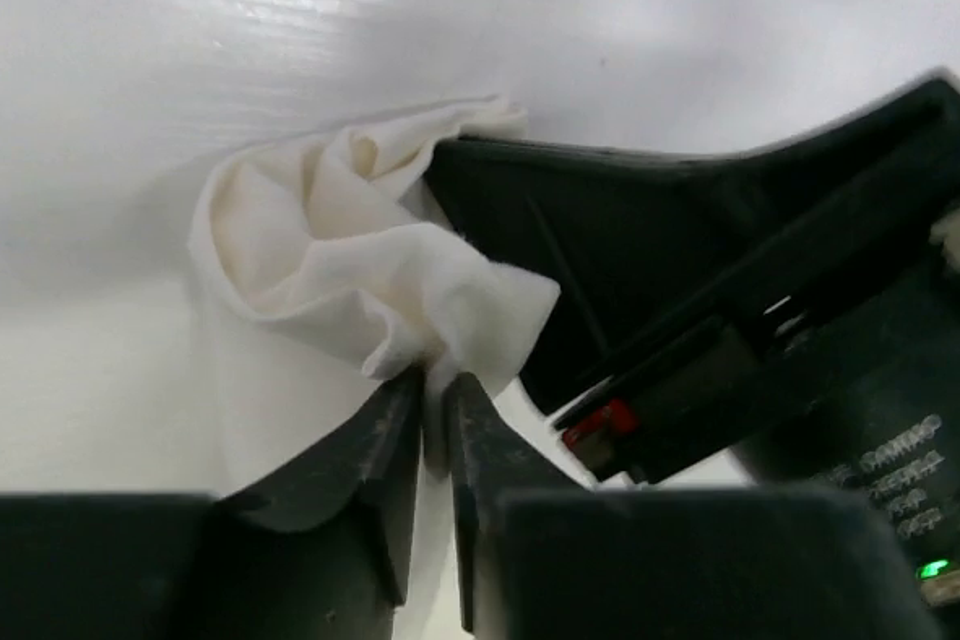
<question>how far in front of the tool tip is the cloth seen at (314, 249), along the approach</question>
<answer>0.025m.</answer>
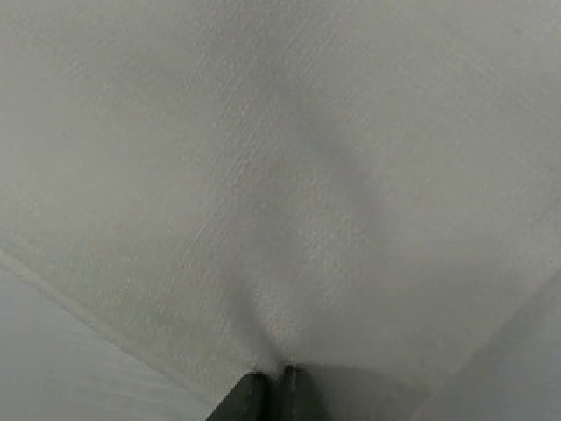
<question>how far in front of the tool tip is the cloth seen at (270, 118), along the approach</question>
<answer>0.034m.</answer>
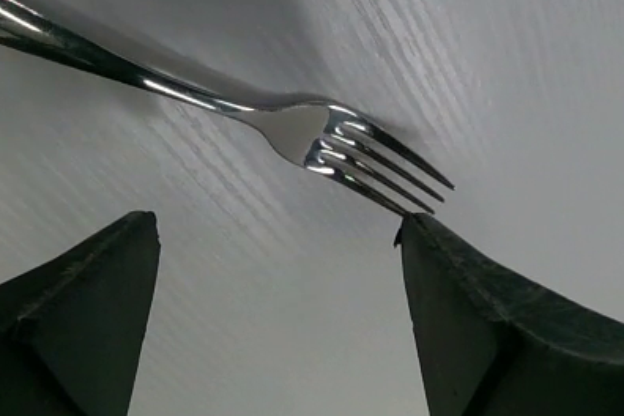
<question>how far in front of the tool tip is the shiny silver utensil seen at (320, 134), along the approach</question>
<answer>0.036m.</answer>
